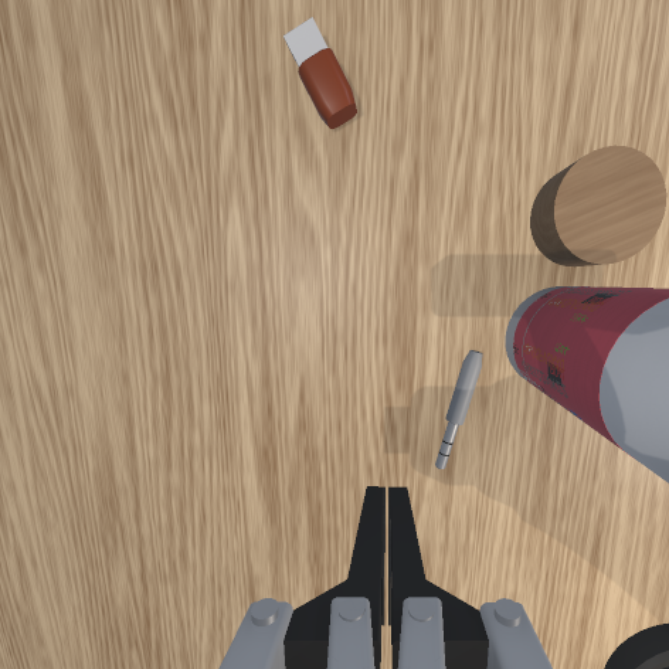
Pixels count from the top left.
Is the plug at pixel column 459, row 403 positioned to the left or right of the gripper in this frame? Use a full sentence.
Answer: In this image, the plug at pixel column 459, row 403 sits on the gripper's right.
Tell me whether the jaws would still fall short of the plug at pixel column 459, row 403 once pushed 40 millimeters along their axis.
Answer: Yes
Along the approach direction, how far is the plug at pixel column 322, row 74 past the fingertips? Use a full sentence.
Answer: The remaining forward travel before the fingers are even with the plug at pixel column 322, row 74 is 9.7 centimeters.
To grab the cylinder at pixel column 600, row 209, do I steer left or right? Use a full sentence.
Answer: Measured against the claw, the cylinder at pixel column 600, row 209 lies right.
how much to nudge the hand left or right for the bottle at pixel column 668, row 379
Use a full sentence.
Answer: Seen from the wrist camera, the bottle at pixel column 668, row 379 is offset from the fingertips by 6.9 centimeters to the right.
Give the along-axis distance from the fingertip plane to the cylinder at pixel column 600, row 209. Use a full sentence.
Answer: Only counting the approach direction, the cylinder at pixel column 600, row 209 is forward of the fingertip plane by 8.3 centimeters.
